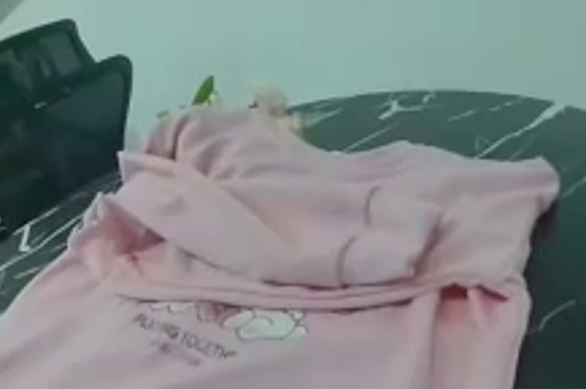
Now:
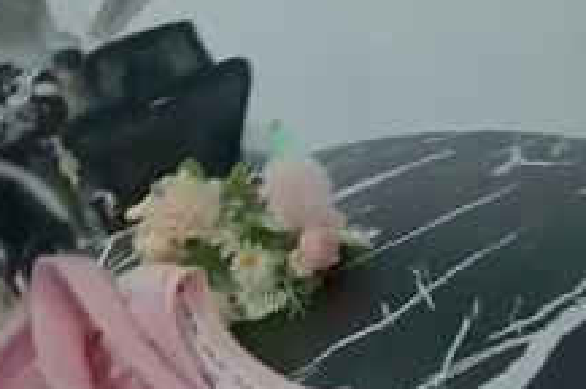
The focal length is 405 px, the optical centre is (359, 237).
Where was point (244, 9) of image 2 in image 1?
[115, 14]
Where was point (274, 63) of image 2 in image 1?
[149, 57]
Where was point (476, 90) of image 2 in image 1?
[349, 70]
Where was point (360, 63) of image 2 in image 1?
[238, 56]
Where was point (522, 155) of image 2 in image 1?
[399, 104]
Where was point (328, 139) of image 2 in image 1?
hidden
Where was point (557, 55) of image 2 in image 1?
[417, 33]
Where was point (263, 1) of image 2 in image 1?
[136, 4]
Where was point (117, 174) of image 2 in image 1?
out of view
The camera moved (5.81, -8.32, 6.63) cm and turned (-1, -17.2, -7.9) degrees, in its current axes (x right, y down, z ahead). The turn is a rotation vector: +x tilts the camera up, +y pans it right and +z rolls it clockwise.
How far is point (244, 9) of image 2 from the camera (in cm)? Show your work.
Same point in image 1: (115, 14)
Lens distortion: too large to triangulate
Estimated depth ~ 129.3 cm
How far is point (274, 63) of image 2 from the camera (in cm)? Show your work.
Same point in image 1: (149, 57)
Lens distortion: too large to triangulate
Estimated depth ~ 131.4 cm
